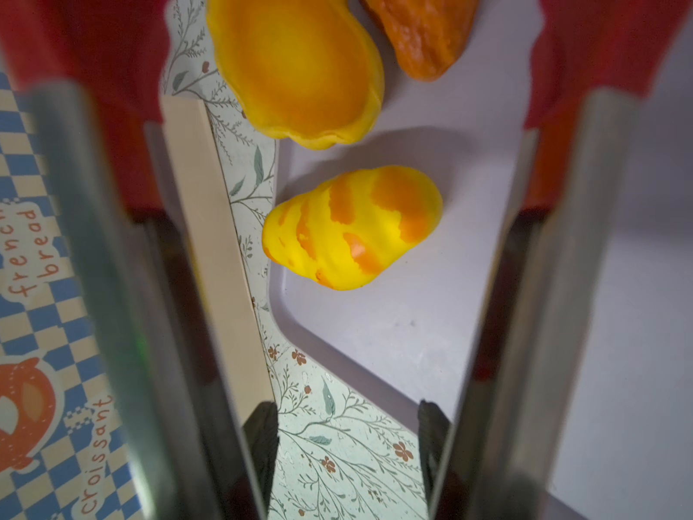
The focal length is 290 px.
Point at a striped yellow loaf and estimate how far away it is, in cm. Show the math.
Position in the image: (351, 230)
Endpoints: (330, 179), (378, 275)
Span in pixels = sqrt((378 - 330)^2 + (275 - 179)^2) = 107 px
Physical span: about 5.5 cm
Depth = focal length * physical span / span in pixels = 290 * 5.5 / 107 = 14.9 cm
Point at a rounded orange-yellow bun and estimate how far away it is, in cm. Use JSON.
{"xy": [295, 67], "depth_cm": 13.3}
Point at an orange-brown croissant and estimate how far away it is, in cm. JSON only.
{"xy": [426, 36], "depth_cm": 12.0}
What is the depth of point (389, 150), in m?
0.163
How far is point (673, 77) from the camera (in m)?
0.100
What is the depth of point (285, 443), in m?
0.291
